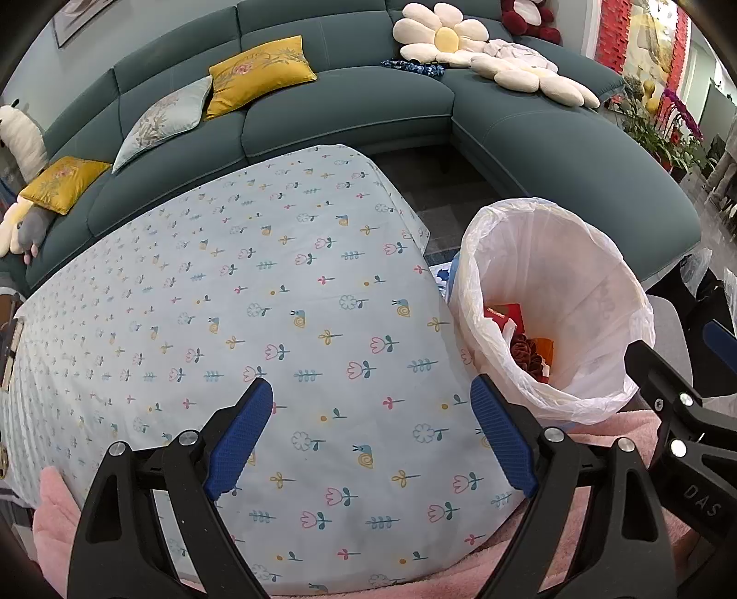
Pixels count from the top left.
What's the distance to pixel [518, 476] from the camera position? 6.5 cm.
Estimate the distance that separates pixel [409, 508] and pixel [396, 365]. 12.0 cm.
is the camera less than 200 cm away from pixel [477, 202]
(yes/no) Yes.
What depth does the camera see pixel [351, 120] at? 72.9 cm.
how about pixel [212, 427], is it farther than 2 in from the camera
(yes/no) Yes.
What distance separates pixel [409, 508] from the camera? 17.0 cm.
